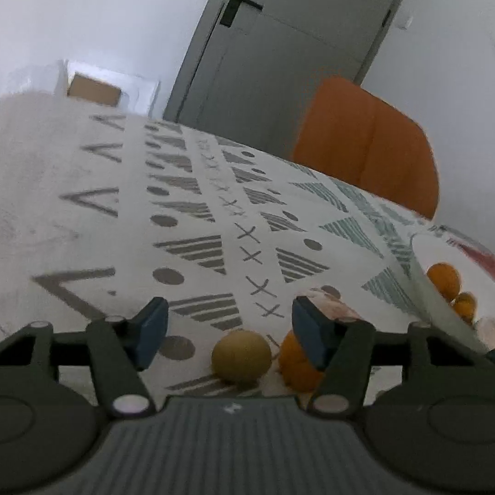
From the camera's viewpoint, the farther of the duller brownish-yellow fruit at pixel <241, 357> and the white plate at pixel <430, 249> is the white plate.
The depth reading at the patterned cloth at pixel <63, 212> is 19.9 centimeters.
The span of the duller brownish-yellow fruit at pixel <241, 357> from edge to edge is 2.8 centimeters.
